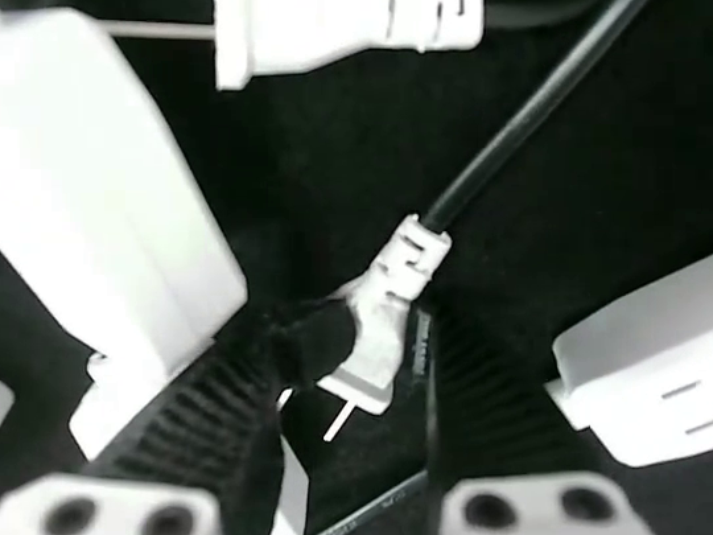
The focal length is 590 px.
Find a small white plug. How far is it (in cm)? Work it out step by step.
Location: (304, 1)
Endpoints: (215, 1), (482, 1)
Apparent size = 482 - 215 = 267 px
Physical size ~ 3.6 cm
Depth = focal length * physical size / apparent size = 590 * 3.6 / 267 = 8.0 cm
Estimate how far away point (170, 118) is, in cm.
9.8
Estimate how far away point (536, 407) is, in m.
0.09
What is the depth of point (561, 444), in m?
0.09
